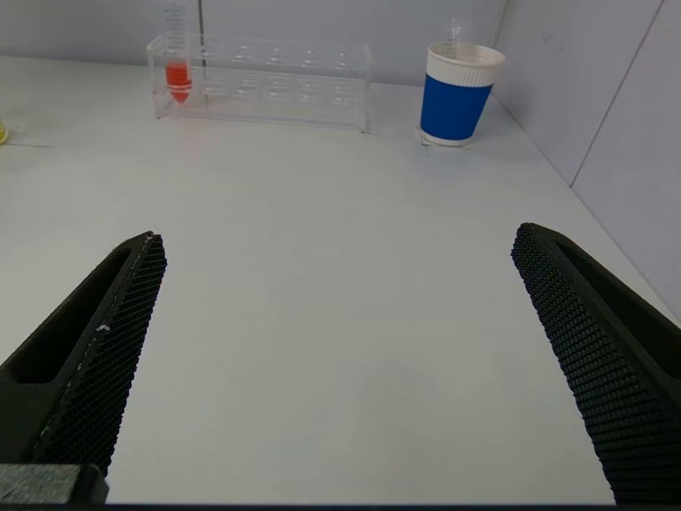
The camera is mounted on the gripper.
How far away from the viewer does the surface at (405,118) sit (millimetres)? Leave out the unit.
567

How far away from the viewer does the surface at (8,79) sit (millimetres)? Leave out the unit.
552

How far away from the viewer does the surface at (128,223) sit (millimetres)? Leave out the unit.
346

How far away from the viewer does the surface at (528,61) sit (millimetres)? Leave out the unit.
575

